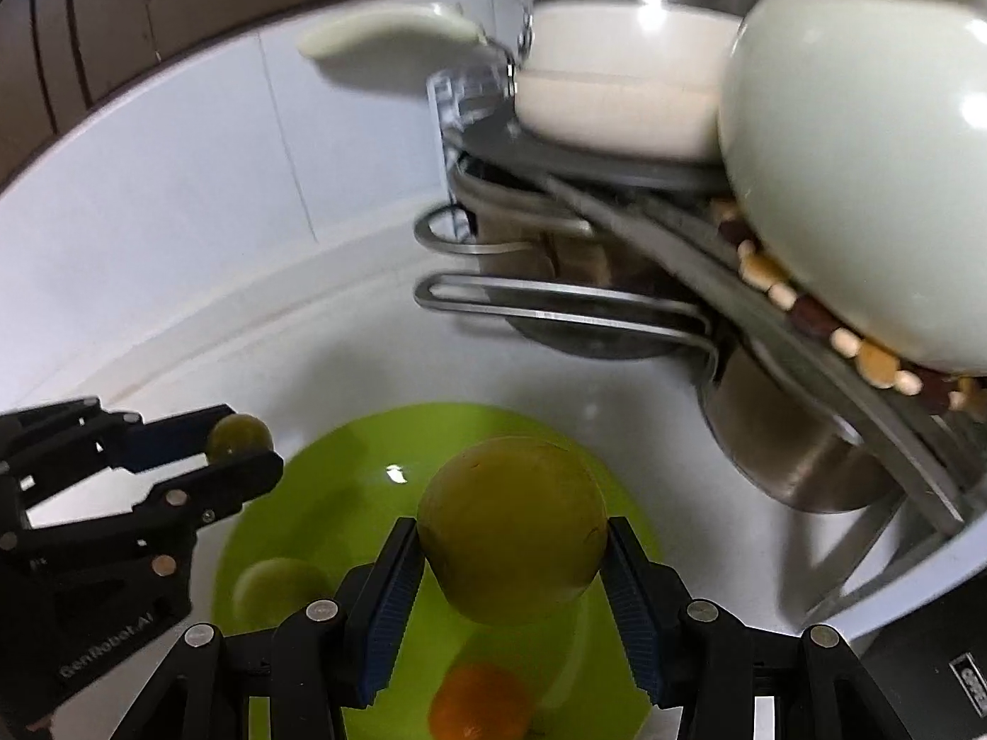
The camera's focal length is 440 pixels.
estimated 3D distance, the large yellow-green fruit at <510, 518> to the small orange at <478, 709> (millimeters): 89
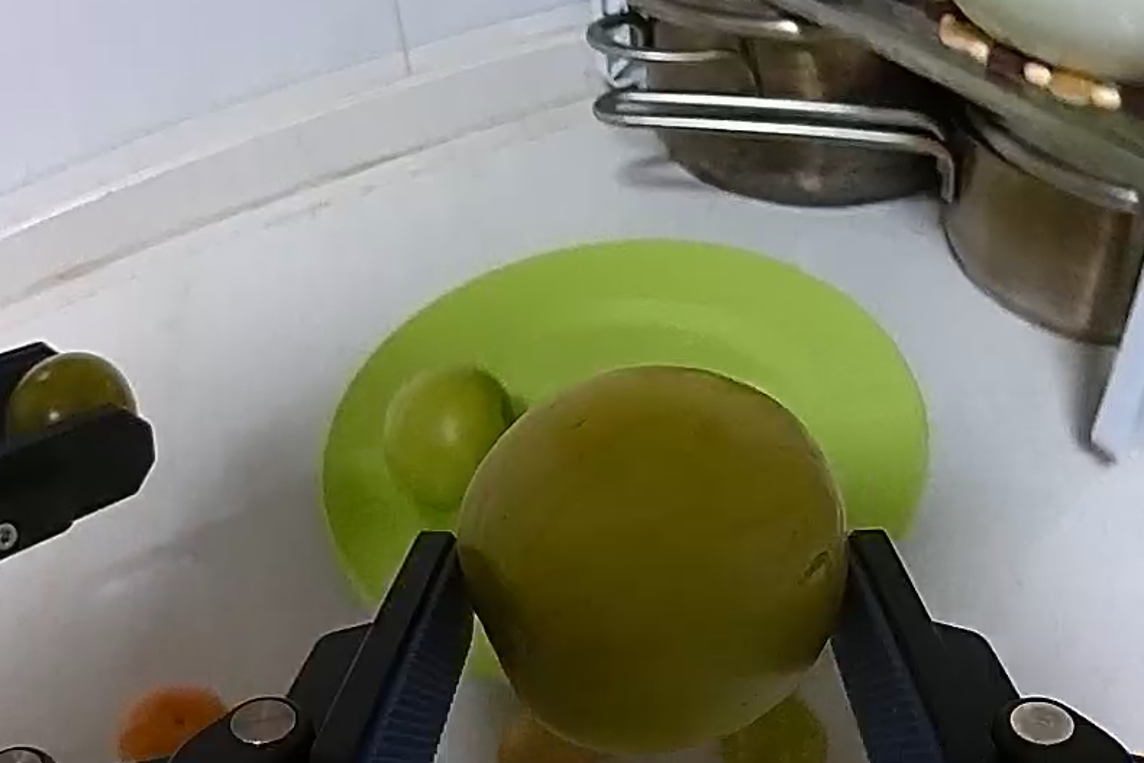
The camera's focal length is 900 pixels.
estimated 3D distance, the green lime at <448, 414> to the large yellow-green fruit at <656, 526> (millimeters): 208
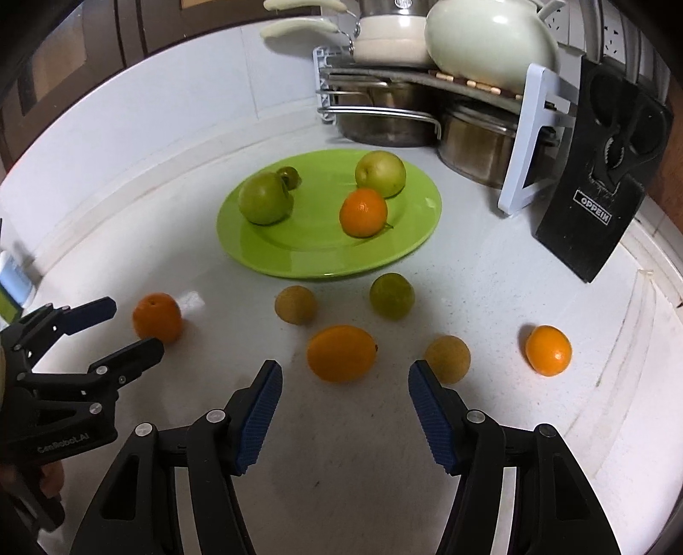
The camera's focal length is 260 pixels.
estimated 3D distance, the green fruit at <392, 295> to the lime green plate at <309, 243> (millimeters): 94
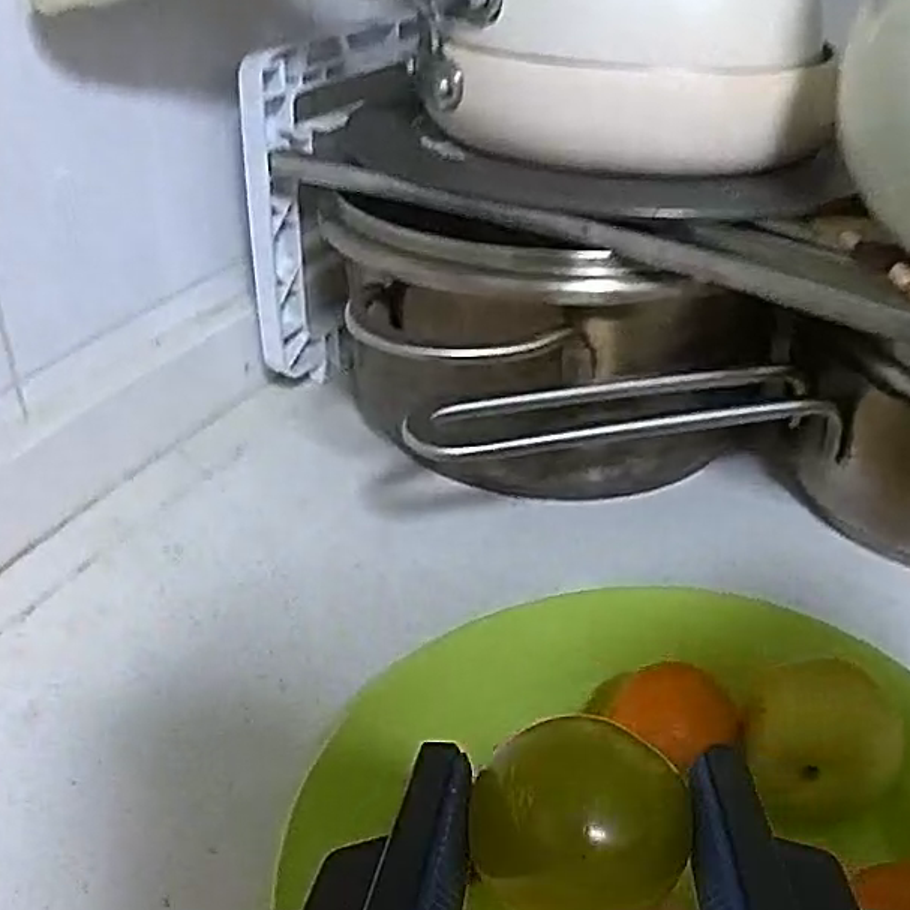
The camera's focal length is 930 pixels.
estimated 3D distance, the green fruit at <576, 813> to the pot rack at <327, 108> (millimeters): 352
